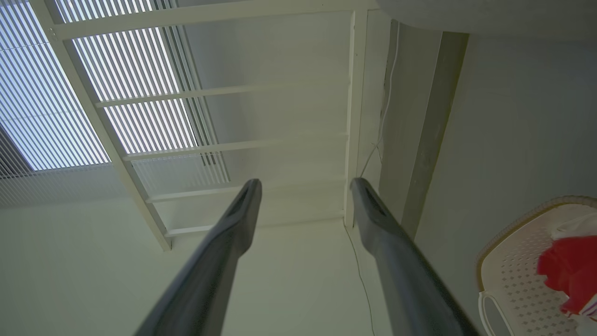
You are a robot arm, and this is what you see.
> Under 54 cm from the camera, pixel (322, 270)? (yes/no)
no
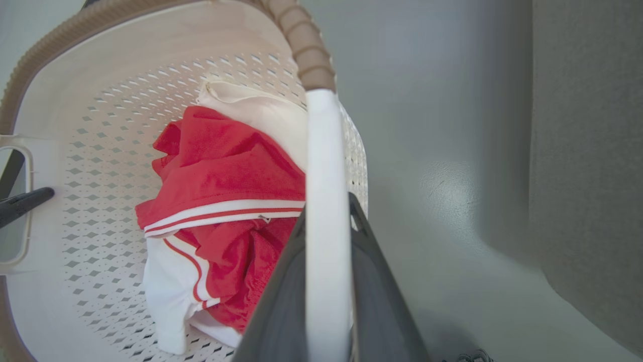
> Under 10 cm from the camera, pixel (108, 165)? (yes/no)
no
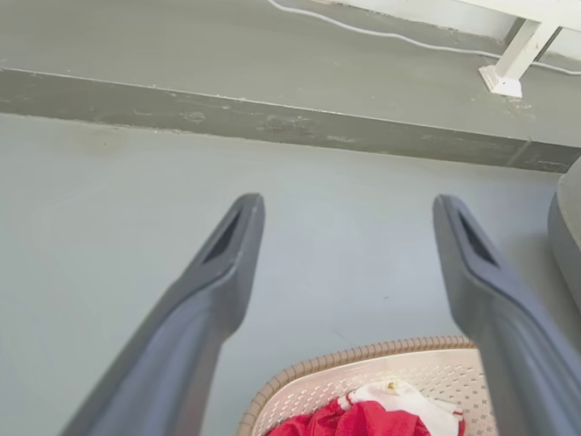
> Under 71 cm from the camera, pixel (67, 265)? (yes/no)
yes
